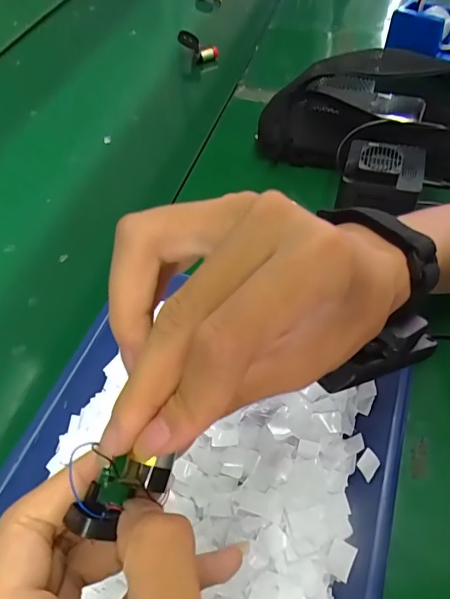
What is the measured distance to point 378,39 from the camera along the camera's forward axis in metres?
0.78

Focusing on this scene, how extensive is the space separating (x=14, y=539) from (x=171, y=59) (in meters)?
0.74

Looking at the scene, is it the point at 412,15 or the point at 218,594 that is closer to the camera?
the point at 218,594

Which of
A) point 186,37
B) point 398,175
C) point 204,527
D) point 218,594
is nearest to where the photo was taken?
point 218,594

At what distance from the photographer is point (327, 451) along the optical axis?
1.010ft

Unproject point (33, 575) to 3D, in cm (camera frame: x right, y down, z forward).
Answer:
(-5.5, 7.9, 12.2)

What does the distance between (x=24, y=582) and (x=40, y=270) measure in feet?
1.21

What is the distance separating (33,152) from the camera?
55.0 centimetres

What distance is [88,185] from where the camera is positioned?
0.52 metres

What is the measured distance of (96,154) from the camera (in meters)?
0.56

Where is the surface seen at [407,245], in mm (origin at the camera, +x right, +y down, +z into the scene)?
(85, -25, 200)

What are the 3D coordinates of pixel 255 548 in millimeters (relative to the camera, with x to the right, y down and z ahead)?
(19, 155, 263)

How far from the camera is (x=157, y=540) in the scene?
11.8 cm

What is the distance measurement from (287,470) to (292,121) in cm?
38.7

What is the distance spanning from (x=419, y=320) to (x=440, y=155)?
1.111ft

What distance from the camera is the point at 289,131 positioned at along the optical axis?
507mm

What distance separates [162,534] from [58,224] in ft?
1.39

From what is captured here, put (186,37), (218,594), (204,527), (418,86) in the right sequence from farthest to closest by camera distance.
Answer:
(186,37)
(418,86)
(204,527)
(218,594)

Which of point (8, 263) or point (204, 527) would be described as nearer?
point (204, 527)

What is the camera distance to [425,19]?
1.900 feet

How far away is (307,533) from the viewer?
0.879 ft

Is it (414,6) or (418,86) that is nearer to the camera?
(418,86)

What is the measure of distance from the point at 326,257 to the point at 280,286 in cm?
1.7
